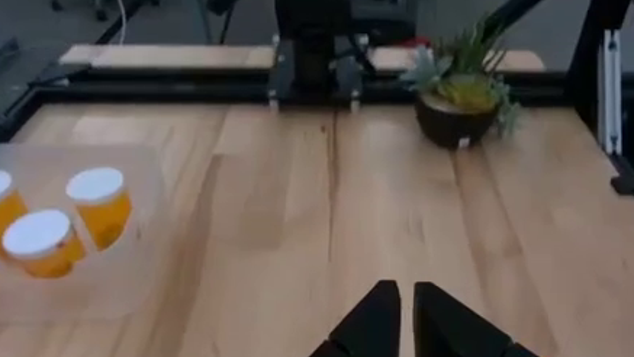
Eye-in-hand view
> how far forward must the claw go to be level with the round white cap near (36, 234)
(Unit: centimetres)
For the fingertips to be even with the round white cap near (36, 234), the arm must advance 22.3 cm.
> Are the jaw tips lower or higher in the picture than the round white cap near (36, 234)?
The jaw tips are lower in the picture.
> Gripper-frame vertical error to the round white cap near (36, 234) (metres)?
The TCP, moving up or down in gripper coordinates to center on the round white cap near (36, 234), needs to go 0.067 m down.
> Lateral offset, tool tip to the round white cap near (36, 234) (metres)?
With respect to the gripper tips, the lateral displacement of the round white cap near (36, 234) is 0.256 m to the left.
